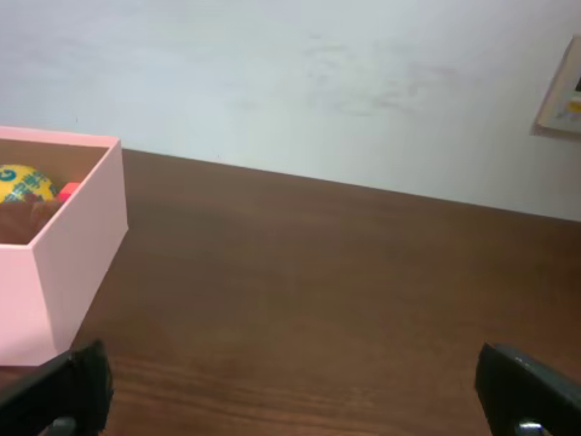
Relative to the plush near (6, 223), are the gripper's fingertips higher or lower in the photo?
In the photo, the gripper's fingertips appear lower than the plush near (6, 223).
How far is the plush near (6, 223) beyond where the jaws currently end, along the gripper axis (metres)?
Still 0.184 m.
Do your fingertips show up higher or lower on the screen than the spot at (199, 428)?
The fingertips are higher in the photo.
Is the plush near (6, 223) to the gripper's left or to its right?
Left, no doubt.
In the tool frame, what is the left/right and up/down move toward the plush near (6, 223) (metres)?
It's 0.215 m left and 0.052 m down.
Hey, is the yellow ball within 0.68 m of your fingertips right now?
Yes.
